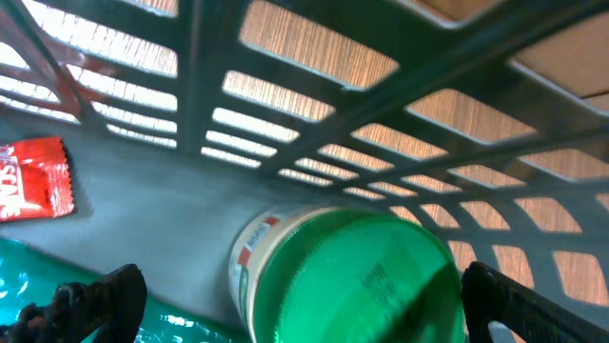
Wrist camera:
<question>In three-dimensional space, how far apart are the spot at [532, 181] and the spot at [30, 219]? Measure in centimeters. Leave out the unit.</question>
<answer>18.9</answer>
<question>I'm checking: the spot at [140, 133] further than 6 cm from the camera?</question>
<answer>Yes</answer>
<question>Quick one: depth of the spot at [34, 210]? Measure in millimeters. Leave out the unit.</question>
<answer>126</answer>
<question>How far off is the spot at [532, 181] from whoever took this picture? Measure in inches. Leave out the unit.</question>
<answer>3.6</answer>
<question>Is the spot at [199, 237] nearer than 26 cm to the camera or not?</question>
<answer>Yes</answer>
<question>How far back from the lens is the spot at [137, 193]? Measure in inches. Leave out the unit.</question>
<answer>5.7</answer>
